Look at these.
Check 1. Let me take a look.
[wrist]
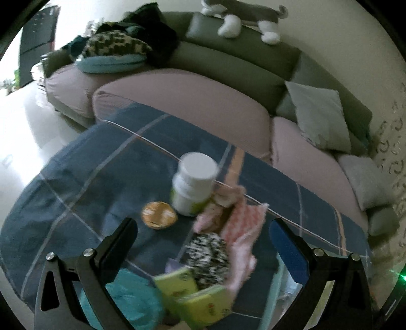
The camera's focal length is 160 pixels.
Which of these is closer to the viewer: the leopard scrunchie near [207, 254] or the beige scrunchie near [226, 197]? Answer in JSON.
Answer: {"answer": "leopard scrunchie"}
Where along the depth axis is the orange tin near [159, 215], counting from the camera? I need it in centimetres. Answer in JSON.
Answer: {"answer_cm": 22.3}
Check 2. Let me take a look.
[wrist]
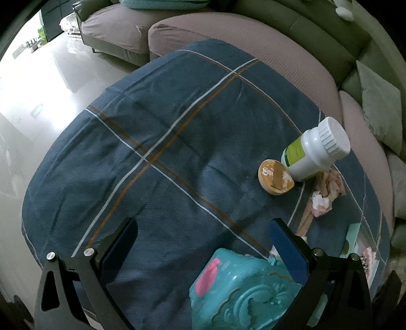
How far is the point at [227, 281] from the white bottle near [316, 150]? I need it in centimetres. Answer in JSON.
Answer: {"answer_cm": 16.4}
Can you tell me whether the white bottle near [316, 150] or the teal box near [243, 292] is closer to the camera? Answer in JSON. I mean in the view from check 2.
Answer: {"answer": "teal box"}
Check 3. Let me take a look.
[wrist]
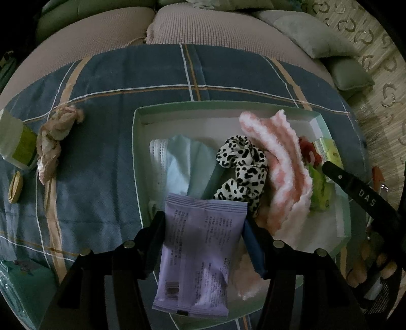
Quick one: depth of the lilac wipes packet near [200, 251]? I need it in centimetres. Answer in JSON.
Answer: {"answer_cm": 9.9}
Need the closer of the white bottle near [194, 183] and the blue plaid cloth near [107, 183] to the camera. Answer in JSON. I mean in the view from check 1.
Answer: {"answer": "white bottle"}
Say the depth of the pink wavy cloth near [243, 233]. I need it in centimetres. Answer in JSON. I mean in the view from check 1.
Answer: {"answer_cm": 23.6}
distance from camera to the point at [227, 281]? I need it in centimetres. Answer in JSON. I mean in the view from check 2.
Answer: {"answer_cm": 8.6}
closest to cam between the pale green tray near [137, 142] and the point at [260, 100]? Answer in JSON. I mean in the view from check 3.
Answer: {"answer": "pale green tray near [137, 142]"}
